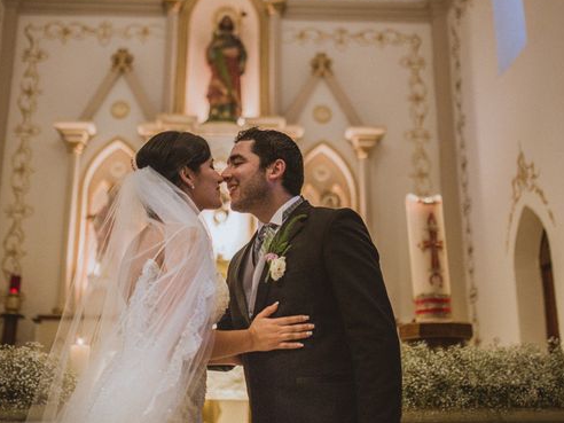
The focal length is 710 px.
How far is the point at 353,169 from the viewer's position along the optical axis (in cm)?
811

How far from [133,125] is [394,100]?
123 inches

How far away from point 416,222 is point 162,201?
287cm

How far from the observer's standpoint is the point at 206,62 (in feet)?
27.8

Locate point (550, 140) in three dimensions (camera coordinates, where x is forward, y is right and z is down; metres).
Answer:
(5.78, 2.18, -0.58)

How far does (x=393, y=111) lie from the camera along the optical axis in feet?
27.6

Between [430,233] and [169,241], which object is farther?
[430,233]

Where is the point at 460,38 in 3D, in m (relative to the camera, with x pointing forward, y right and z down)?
(8.28, 2.09, -2.03)

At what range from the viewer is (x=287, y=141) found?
2576 mm

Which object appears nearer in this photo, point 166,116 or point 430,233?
point 430,233

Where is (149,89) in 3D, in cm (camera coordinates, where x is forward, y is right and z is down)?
(833, -158, -145)

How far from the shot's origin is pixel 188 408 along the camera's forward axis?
2463 mm

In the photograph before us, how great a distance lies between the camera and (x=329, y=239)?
229 cm

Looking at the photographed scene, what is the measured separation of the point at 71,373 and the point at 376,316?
1.66 metres

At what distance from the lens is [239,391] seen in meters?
5.11

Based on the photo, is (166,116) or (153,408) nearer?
(153,408)

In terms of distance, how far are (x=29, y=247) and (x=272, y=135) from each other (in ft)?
19.5

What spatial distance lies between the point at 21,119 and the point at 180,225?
6294 mm

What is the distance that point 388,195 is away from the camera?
8.16 m

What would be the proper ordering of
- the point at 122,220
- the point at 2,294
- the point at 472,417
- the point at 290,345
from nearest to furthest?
the point at 290,345 < the point at 122,220 < the point at 472,417 < the point at 2,294

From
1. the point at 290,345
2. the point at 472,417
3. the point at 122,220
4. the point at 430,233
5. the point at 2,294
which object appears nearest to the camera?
the point at 290,345

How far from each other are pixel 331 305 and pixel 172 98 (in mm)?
6237

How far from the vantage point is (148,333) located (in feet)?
8.08
